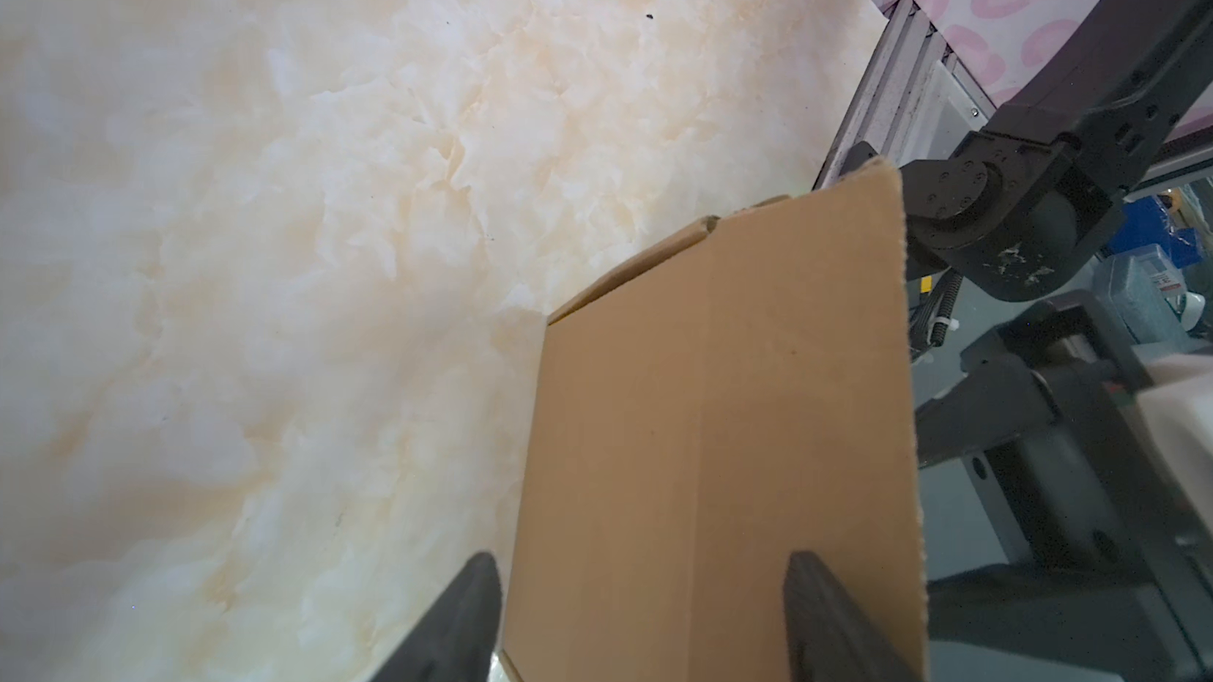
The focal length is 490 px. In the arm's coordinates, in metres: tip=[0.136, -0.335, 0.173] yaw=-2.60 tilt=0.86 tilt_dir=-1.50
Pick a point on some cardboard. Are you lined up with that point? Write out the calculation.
Cardboard: pixel (720, 450)
Where the gripper would land, going straight down: (483, 499)
Offset right in the picture ≈ 0.027 m
Offset up in the picture ≈ 0.021 m
Picture right, in the arm's axes = (cos(yaw), sin(yaw)) = (cos(-2.60), sin(-2.60)) = (-0.857, -0.516)
Picture up, in the arm's axes = (-sin(yaw), cos(yaw)) = (0.516, -0.857)
Move = offset right × picture right + offset up × picture up = 0.027 × (-0.857, -0.516) + 0.021 × (0.516, -0.857) = (-0.012, -0.032) m
New position = tip + move = (0.136, -0.335) + (-0.012, -0.032) = (0.124, -0.367) m
Distance to move = √((-0.012)² + (-0.032)²) = 0.034 m
Lined up (within 0.02 m)? 0.034 ≥ 0.02, so no
